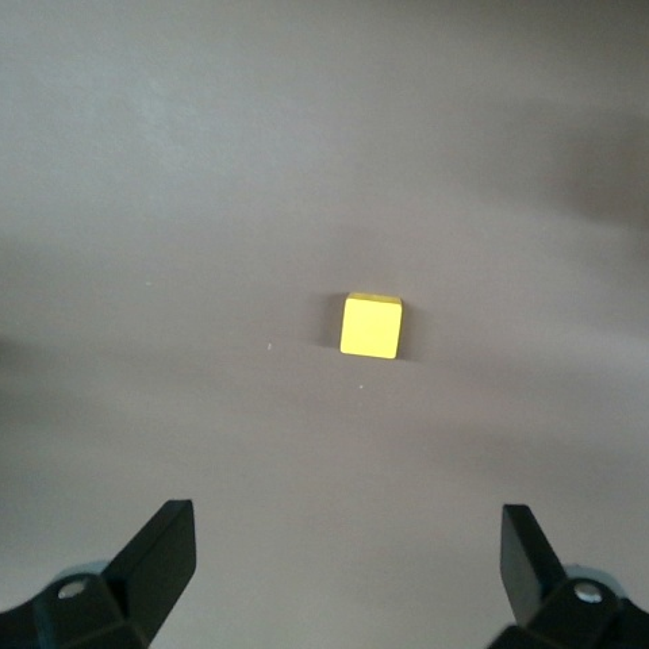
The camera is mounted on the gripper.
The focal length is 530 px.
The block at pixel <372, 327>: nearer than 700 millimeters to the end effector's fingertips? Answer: Yes
